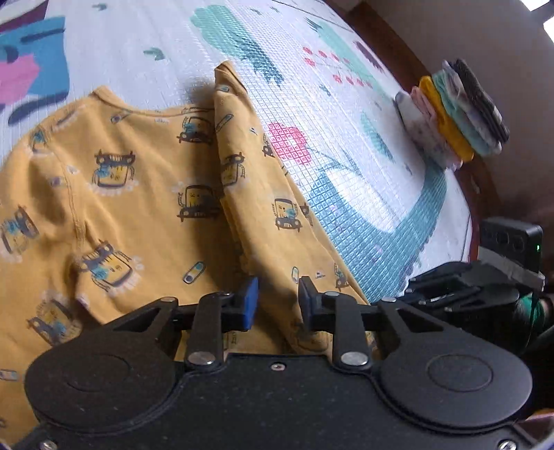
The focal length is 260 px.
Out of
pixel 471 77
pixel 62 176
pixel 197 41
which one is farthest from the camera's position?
pixel 471 77

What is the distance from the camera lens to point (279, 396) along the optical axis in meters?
0.048

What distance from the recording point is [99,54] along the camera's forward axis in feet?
0.492

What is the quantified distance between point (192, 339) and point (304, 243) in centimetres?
12.9

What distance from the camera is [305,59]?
356 mm

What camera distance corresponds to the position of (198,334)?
73 mm

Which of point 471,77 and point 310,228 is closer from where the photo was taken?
point 310,228

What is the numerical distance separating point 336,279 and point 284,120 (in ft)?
0.547

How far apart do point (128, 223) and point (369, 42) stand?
109.3 cm

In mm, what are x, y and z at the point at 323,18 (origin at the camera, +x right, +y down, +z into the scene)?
(133, -602, 567)

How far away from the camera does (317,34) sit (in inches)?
18.09

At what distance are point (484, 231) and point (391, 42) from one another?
1.411 m

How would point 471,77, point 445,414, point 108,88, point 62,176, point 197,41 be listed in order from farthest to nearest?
1. point 471,77
2. point 197,41
3. point 108,88
4. point 62,176
5. point 445,414

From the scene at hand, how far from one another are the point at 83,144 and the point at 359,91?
1.531 ft

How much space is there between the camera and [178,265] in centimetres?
14.1

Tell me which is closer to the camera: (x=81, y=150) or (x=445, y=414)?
(x=445, y=414)

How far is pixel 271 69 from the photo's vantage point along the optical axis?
0.928 feet

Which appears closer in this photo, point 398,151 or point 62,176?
point 62,176

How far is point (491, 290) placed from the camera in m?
0.163

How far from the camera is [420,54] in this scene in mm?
1027

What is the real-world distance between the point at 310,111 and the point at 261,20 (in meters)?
0.225

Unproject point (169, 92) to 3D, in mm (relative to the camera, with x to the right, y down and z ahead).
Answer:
(-91, -110, 182)

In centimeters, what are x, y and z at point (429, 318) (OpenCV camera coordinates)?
(5.5, 3.4, 7.7)
